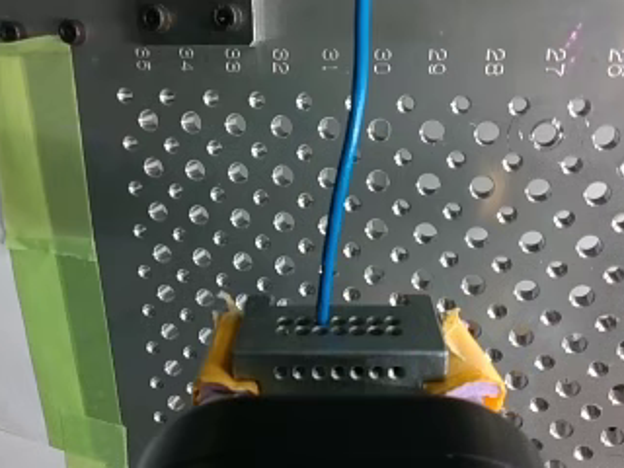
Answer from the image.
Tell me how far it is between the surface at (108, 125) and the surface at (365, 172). Just about 0.116 metres.
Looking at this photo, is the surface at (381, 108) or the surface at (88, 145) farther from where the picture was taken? The surface at (88, 145), by depth.
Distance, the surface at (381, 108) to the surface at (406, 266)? Somewhere around 0.064 metres.
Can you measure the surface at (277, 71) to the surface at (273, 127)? They're about 0.022 metres apart.
